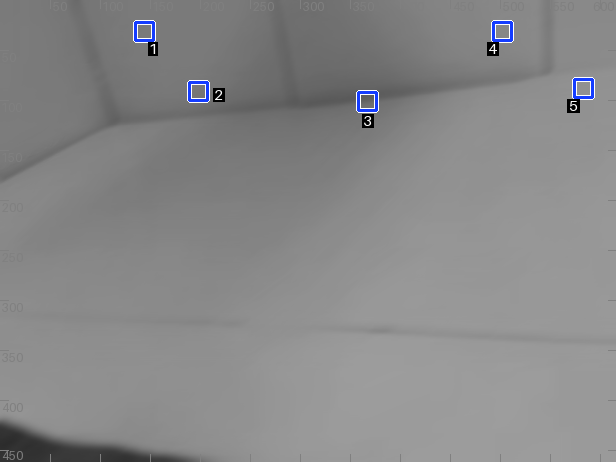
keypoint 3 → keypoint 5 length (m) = 0.32
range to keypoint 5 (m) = 0.76
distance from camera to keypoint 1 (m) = 1.06
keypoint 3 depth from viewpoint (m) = 0.93
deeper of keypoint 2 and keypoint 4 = keypoint 2
